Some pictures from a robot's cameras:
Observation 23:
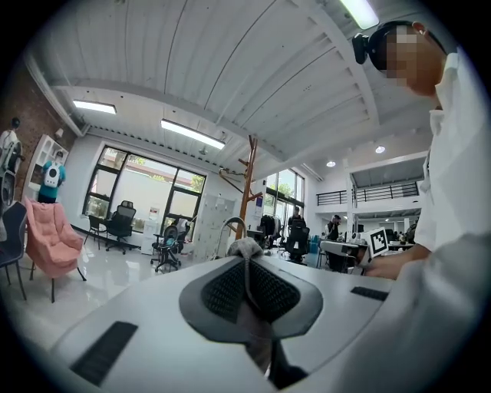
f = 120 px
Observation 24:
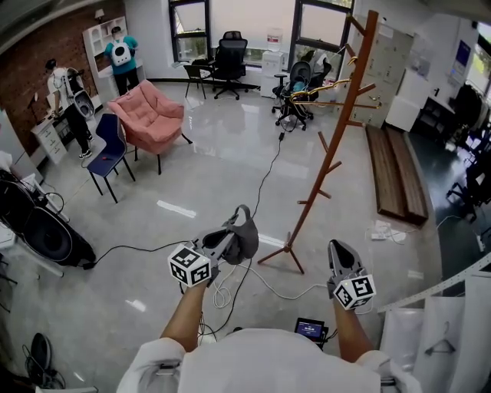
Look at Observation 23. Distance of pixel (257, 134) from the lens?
2.21 m.
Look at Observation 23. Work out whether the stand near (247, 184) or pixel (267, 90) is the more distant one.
Pixel (267, 90).
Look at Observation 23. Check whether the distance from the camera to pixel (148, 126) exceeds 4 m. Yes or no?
No.
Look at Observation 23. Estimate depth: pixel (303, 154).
2.23 m.
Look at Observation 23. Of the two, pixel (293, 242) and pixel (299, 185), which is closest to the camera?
Pixel (293, 242).
